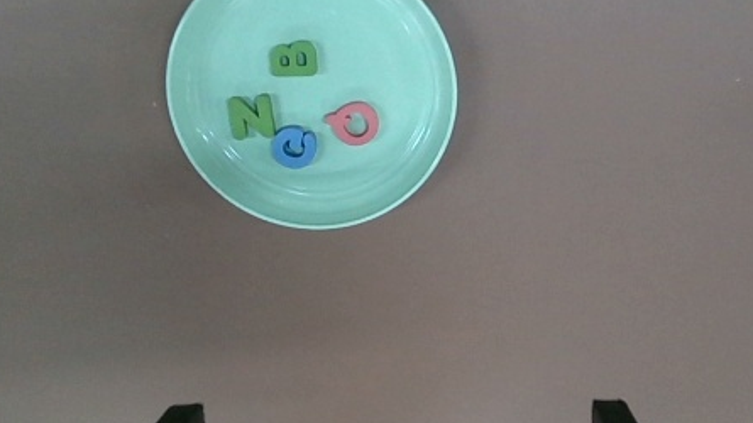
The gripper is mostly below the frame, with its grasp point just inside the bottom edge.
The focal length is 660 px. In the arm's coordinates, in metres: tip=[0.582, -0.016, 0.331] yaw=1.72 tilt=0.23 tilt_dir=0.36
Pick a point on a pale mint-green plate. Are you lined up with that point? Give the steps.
Pale mint-green plate: pixel (379, 41)
Where the gripper would land: (400, 106)
Error right in the picture ~ -0.012 m
Error up in the picture ~ 0.046 m
Picture right, in the arm's axes = (cos(yaw), sin(yaw)) = (cos(1.72), sin(1.72)) = (-0.149, 0.989)
Picture up, in the arm's axes = (-sin(yaw), cos(yaw)) = (-0.989, -0.149)
Move = error right * picture right + error up * picture up = -0.012 * (-0.149, 0.989) + 0.046 * (-0.989, -0.149) = (-0.044, -0.019) m
Goal = tip + move = (0.582, -0.016) + (-0.044, -0.019) = (0.538, -0.035) m
Length of the move = sqrt((-0.044)**2 + (-0.019)**2) = 0.048 m
Lined up (within 0.02 m)? 0.048 >= 0.02, so no
